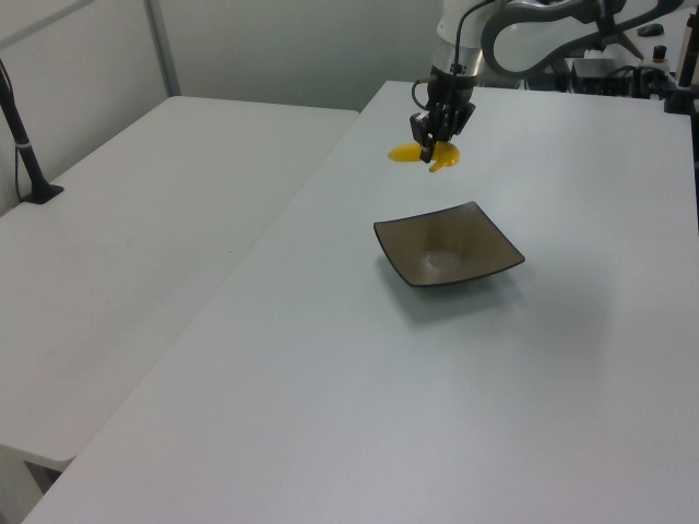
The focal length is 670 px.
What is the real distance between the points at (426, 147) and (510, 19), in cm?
31.1
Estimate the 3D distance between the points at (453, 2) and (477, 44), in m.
0.073
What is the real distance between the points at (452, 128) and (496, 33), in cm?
26.4
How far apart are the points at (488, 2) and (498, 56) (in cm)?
10.7
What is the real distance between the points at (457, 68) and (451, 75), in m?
0.028
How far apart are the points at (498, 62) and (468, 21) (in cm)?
10.6
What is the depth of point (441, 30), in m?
1.023
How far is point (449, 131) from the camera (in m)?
1.165
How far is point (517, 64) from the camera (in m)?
0.912
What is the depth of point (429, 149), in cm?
117.0
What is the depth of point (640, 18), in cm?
85.3
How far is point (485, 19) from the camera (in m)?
0.983
